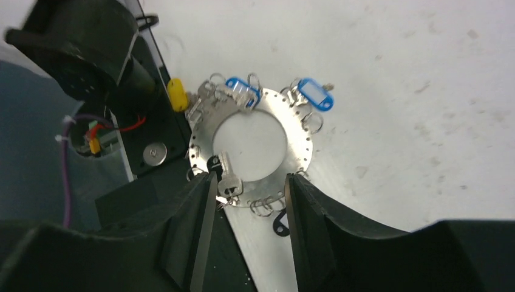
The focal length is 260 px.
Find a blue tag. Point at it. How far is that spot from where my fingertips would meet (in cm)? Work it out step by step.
Where the fingertips would meet: at (250, 178), depth ≈ 14.9 cm
Blue tag: at (319, 97), depth ≈ 30.6 cm
Forward = object depth − fingertip depth = 30.6 − 14.9 = 15.7 cm
Right of the fingertips ≈ 7.7 cm
Down from the fingertips ≈ -7.4 cm
Straight-line distance = √(forward² + right² + down²) = √(15.7² + 7.7² + (-7.4)²) = 19.0 cm
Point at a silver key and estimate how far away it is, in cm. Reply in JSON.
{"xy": [229, 184], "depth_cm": 28.6}
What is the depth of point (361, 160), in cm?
27.6
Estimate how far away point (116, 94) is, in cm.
27.3
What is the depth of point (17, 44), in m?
0.203
